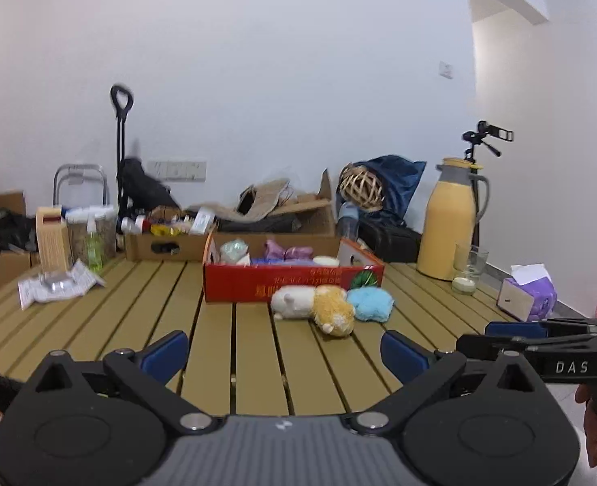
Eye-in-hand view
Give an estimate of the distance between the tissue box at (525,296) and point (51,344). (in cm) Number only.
81.0
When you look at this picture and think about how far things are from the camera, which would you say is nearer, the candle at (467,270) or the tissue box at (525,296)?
tissue box
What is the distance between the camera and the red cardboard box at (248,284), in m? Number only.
0.486
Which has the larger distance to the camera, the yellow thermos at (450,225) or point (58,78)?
point (58,78)
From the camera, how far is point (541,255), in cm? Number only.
161.1
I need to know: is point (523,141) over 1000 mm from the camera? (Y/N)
Y
